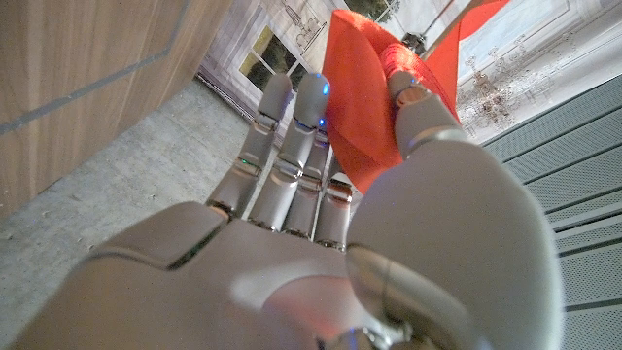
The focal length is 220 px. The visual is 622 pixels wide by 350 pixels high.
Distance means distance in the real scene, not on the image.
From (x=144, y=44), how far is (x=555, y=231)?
1.704 metres

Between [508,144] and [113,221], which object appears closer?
[113,221]

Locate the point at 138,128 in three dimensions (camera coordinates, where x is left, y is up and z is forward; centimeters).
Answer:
(47.1, 13.3, 57.6)

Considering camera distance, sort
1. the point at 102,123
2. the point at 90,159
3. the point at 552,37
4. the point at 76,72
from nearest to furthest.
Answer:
the point at 76,72 < the point at 102,123 < the point at 90,159 < the point at 552,37

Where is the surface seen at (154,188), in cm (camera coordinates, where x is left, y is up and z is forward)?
(40.2, -1.2, 54.0)

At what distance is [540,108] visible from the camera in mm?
658

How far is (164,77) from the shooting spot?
0.528 meters

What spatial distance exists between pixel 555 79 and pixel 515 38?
0.181 meters

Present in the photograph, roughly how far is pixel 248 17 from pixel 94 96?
1.471 ft

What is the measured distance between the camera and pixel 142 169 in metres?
0.541

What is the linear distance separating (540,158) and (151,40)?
181.3cm

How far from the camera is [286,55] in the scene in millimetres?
675

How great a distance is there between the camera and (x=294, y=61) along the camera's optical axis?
682mm

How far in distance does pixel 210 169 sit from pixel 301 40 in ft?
1.504

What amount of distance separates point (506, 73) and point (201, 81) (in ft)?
3.182

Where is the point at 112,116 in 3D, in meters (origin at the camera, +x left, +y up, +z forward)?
(0.407, 0.123, 0.433)

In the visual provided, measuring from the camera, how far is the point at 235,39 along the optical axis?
0.663 meters

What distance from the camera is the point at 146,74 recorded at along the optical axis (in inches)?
17.39

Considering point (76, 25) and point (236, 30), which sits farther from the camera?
point (236, 30)

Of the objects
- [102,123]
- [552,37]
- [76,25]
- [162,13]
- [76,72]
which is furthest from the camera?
[552,37]

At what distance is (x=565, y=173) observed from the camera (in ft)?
3.782

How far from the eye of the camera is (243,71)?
2.377 ft

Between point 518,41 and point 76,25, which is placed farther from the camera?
point 518,41
